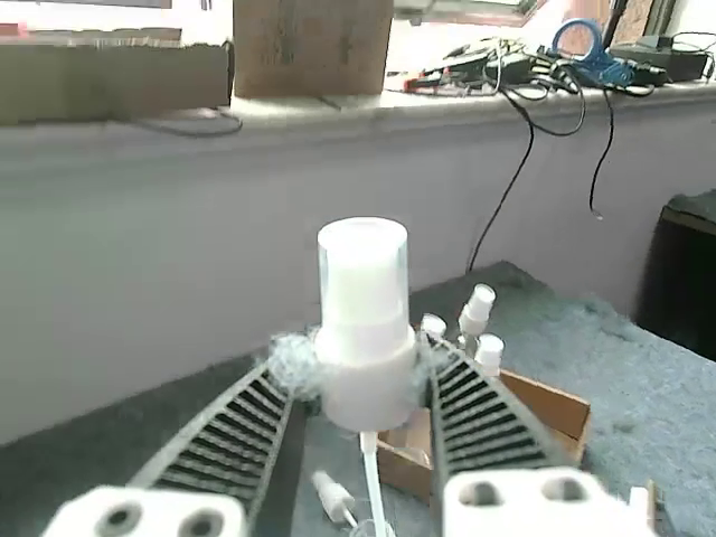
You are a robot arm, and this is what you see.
**Question:** Camera distance of pixel <226, 227>?
**Answer:** Approx. 51.8 centimeters.

**Question:** How far off is pixel <205, 226> from whoever took this picture?
**Answer:** Approx. 50.4 centimeters.

**Question:** What's the spatial distance between pixel <205, 226> and pixel <226, 227>?
**Answer:** Approx. 2.3 centimeters.

